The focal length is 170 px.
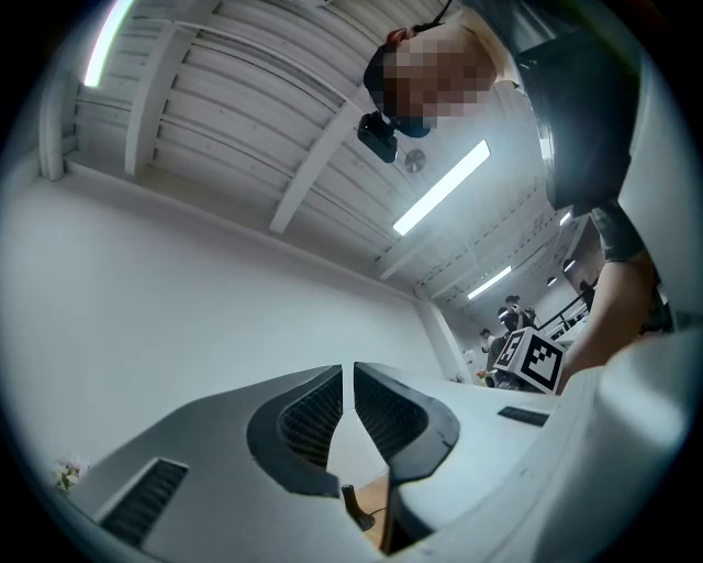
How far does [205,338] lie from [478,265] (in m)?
3.797

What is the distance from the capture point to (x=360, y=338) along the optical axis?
164.2cm

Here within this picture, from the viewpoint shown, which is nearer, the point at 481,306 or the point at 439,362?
the point at 439,362

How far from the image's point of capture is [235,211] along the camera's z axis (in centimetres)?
136.3

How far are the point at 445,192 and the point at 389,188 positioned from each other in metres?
0.677

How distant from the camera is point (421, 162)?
1.071m

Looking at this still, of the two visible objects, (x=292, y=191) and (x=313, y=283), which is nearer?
(x=292, y=191)

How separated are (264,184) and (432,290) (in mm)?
3443

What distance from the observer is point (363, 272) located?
2.256 m

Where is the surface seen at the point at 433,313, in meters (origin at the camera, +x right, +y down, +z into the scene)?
(1.588, 0.719, 2.939)

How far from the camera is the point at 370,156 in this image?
1440mm

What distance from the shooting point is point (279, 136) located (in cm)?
114.8

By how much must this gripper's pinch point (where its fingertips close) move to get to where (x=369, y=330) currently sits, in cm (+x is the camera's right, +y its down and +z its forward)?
(20.7, 55.4, 169.3)

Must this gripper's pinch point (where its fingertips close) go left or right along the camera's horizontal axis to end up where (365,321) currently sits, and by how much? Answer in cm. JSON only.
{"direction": "right", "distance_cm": 16.0}

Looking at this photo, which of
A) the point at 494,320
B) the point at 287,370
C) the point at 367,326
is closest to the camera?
the point at 287,370

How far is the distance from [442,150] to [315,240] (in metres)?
1.810

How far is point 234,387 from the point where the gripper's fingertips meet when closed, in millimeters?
1095

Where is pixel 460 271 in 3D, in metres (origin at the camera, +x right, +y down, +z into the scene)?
(2.239, -0.111, 2.998)

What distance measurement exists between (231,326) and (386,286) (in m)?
2.083

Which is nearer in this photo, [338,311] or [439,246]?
[338,311]

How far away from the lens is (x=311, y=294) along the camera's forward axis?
1575mm

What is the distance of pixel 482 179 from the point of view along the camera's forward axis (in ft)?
5.807

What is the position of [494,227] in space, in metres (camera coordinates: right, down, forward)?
(2.798, -0.959, 2.540)

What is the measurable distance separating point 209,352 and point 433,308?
3.414 meters

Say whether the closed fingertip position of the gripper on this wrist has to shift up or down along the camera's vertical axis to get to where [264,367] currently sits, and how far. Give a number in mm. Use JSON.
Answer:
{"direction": "down", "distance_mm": 539}

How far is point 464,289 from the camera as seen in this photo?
4128 millimetres

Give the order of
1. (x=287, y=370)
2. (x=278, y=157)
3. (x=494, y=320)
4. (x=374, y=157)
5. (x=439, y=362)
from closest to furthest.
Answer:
(x=287, y=370), (x=278, y=157), (x=374, y=157), (x=439, y=362), (x=494, y=320)
